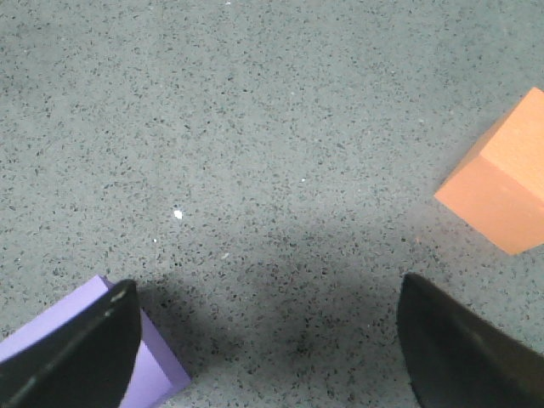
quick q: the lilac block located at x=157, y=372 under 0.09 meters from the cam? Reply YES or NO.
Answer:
NO
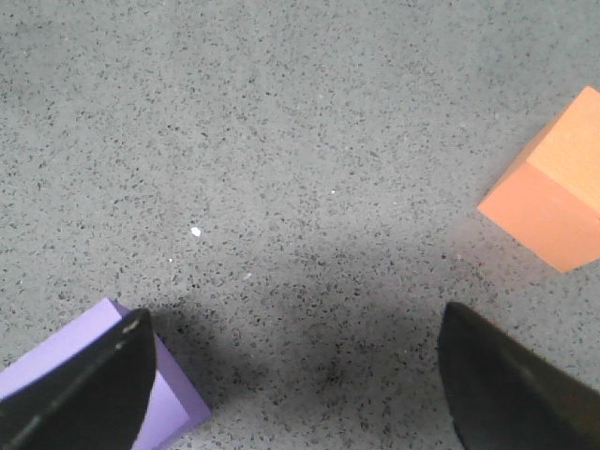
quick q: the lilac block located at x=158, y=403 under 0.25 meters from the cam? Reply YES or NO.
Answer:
YES
